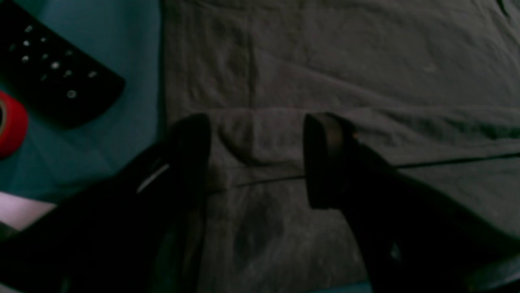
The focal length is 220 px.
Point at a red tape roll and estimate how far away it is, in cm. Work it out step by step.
Pixel: (10, 122)
Edges: (14, 98), (14, 151)
Span in pixels = 151 − 98 = 53 px
True span ≈ 3.7 cm
Depth = focal length × true span ÷ span in pixels = 220 × 3.7 ÷ 53 = 15.4 cm
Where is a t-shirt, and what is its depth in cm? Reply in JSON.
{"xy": [345, 73], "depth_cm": 18.6}
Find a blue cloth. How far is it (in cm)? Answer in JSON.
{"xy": [129, 37], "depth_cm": 17.4}
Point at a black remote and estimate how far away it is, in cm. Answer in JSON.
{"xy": [56, 68], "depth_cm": 14.8}
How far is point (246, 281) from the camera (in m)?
0.14
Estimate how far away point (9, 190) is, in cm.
14.2
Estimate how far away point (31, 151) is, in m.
0.15
